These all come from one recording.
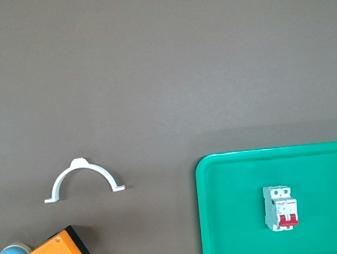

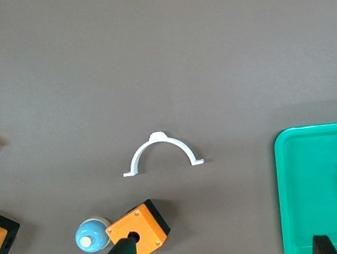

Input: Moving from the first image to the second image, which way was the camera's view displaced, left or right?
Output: left
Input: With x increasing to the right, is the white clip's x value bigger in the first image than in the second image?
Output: no
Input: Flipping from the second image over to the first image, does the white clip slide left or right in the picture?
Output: left
